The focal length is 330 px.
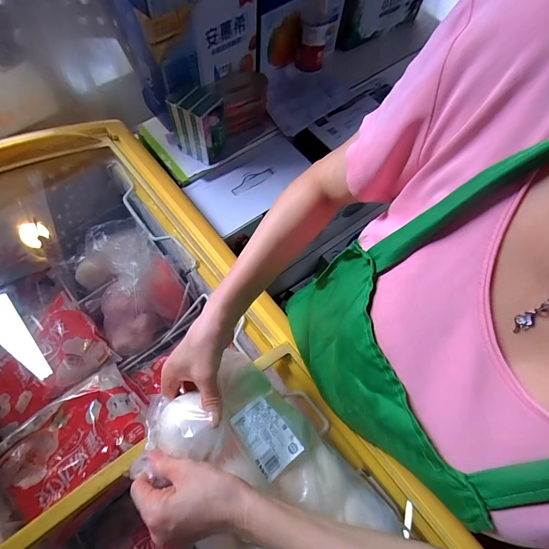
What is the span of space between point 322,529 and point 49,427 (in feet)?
1.638

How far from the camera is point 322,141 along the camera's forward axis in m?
0.844

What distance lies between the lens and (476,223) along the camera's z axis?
20.4cm

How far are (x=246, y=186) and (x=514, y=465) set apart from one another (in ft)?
2.231

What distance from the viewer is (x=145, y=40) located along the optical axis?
60.3 cm

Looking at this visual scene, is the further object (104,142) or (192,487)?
(104,142)

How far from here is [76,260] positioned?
65.4 cm

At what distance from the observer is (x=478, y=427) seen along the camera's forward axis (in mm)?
199

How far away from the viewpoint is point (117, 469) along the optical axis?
1.170 ft

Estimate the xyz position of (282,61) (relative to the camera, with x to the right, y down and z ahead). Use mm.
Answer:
(12, -506, 857)

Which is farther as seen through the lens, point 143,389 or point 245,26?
point 245,26

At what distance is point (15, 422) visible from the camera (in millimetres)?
523

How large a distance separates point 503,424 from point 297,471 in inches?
9.59

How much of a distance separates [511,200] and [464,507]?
19.0 centimetres

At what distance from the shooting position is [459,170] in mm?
214

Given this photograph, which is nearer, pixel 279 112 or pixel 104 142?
pixel 104 142

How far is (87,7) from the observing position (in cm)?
57.4

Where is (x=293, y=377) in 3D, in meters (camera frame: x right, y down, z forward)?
(0.028, 0.171, 0.515)

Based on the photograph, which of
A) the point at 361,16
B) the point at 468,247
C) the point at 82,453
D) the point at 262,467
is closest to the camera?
the point at 468,247

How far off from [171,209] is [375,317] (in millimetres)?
490

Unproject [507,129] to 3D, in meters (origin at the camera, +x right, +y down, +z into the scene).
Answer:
(0.123, -0.075, 0.193)

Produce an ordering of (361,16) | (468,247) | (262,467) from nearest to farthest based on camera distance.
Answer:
(468,247) → (262,467) → (361,16)

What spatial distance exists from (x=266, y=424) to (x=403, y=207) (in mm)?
262
